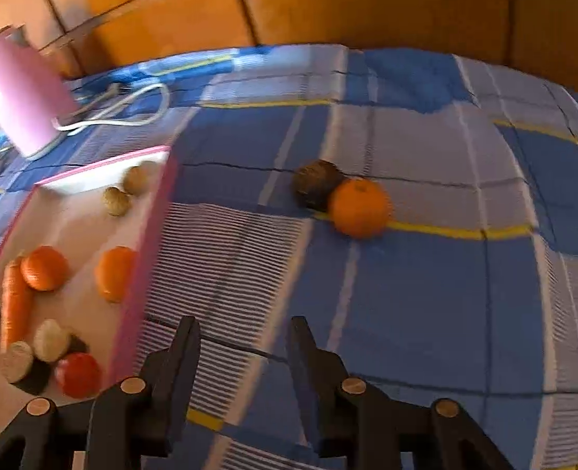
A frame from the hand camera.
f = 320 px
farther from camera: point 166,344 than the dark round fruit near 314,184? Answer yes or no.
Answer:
no
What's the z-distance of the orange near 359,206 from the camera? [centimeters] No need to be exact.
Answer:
20 cm
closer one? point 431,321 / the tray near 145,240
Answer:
point 431,321
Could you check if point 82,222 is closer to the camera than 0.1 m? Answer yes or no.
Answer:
no
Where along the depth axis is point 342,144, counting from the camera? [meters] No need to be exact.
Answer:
0.28 m
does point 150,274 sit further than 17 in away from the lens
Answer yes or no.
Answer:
no
